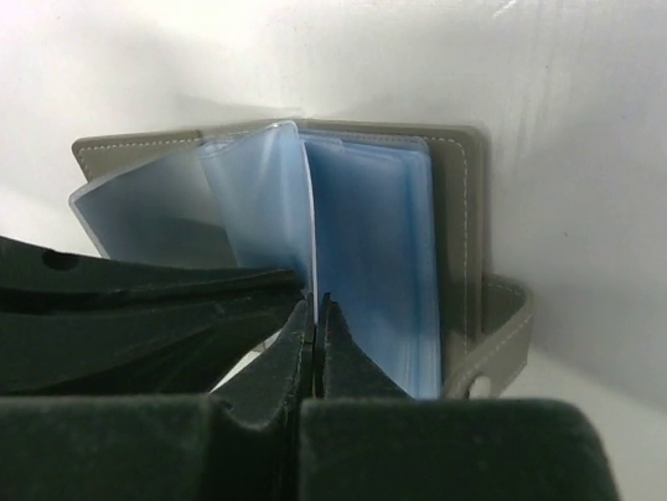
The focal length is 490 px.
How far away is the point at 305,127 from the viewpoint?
0.515 feet

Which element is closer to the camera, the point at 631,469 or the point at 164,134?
the point at 631,469

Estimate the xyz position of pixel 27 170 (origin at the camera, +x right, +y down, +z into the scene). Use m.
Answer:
(-0.215, -0.056, 0.341)

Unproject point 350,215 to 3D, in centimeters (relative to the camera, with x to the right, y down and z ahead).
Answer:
(0.5, -1.1, 15.4)

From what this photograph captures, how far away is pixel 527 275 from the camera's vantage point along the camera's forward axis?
129 millimetres

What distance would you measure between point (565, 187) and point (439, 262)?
0.141 feet

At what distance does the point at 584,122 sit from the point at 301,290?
0.111m

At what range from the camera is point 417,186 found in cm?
13.3

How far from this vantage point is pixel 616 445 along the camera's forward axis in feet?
0.436

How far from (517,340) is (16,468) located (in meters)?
0.118

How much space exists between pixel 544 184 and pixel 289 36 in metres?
0.085

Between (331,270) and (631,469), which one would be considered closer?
(631,469)

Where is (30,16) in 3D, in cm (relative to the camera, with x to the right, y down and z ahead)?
(-15.3, -11.8, 24.4)

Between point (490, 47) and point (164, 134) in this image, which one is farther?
point (164, 134)

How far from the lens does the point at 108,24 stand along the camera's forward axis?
20.3 centimetres

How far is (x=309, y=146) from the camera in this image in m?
0.154

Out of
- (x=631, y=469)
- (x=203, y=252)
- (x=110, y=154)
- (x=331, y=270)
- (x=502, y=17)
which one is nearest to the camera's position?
(x=502, y=17)

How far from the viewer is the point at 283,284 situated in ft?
0.585

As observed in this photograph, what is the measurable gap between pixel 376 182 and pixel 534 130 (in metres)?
0.047

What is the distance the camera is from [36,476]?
0.031 metres

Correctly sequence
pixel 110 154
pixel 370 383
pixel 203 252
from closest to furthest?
pixel 370 383 → pixel 203 252 → pixel 110 154

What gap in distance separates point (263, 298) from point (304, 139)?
0.057m

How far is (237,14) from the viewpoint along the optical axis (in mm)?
154
